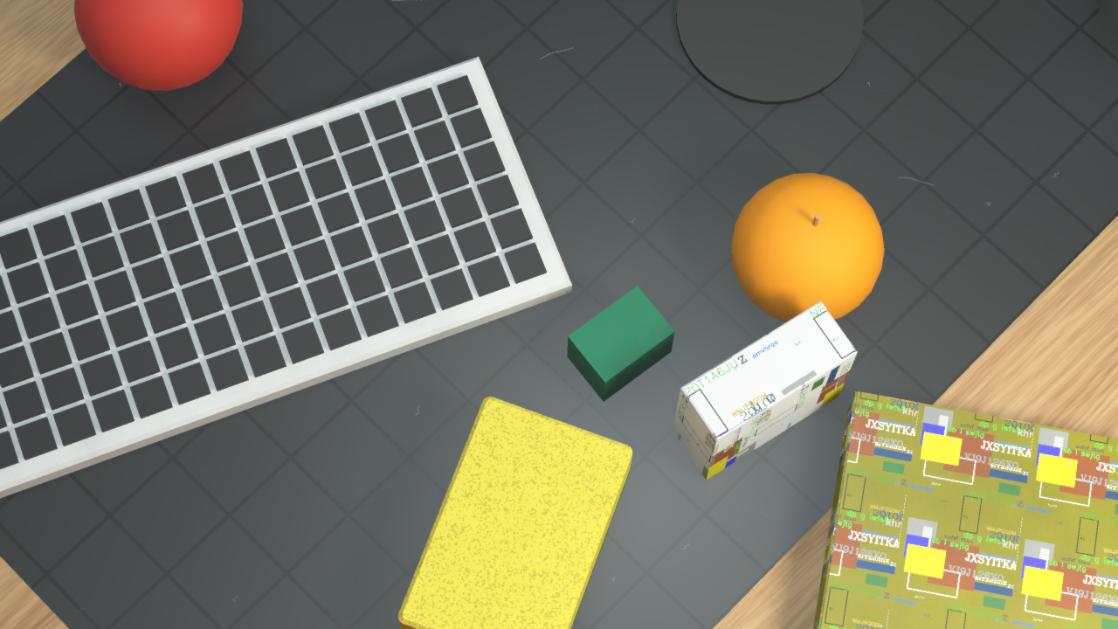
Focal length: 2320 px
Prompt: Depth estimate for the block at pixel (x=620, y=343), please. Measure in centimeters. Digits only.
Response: 109.4

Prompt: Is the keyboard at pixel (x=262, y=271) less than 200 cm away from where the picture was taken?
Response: yes

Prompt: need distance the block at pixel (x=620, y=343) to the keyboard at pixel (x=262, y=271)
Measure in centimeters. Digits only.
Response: 17.8

